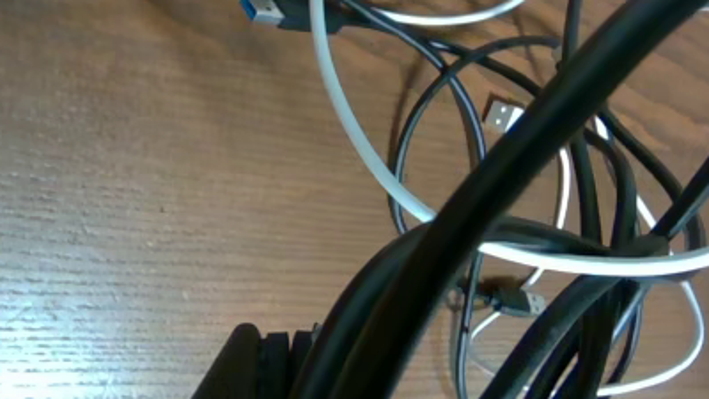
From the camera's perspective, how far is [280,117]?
22.4cm

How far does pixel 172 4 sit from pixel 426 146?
0.130m

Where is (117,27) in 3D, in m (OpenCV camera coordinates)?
(-0.080, -0.058, 0.183)

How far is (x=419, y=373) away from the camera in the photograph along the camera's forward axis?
0.298 meters

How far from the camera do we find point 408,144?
0.843 feet

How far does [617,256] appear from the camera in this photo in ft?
0.442

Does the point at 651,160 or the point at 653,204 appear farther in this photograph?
the point at 653,204

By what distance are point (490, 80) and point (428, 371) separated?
5.76 inches

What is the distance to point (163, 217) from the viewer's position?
209mm

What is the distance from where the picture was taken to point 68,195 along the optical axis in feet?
0.617

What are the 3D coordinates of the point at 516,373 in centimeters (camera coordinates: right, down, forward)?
(3.7, 4.0, 14.0)

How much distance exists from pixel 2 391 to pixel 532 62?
0.879ft

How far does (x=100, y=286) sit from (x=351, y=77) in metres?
0.127

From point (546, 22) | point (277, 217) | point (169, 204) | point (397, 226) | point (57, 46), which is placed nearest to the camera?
point (57, 46)

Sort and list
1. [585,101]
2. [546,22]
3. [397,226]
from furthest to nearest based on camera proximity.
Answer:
[546,22]
[397,226]
[585,101]

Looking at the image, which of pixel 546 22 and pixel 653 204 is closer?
pixel 546 22

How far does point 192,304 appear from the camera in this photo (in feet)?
0.731

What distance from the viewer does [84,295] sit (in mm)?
199

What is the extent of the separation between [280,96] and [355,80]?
1.36 inches

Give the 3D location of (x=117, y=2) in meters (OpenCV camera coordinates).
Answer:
(-0.079, -0.066, 0.181)

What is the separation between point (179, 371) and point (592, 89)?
0.202 meters

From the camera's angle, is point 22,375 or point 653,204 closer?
point 22,375

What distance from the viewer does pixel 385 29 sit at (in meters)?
0.237
